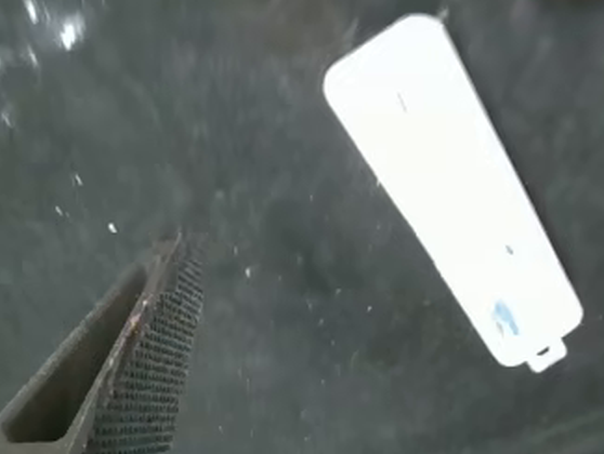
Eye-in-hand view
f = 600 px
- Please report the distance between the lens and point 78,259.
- The depth is 19.0 cm.
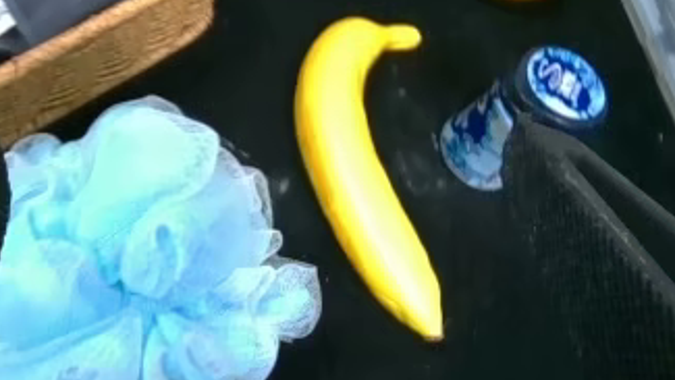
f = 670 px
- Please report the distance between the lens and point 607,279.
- The depth is 10.0 cm.
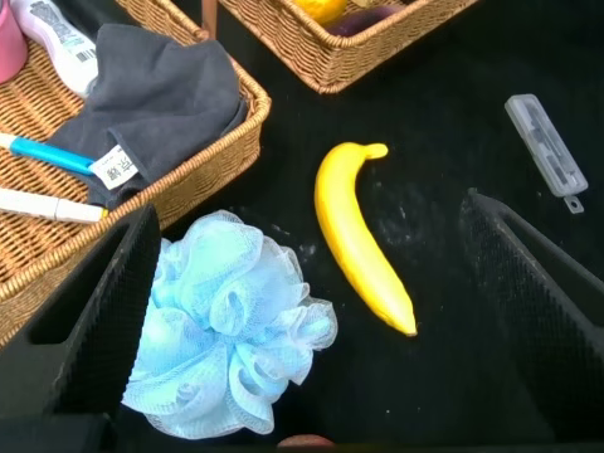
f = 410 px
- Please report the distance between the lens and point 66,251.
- The depth is 25.1 cm.
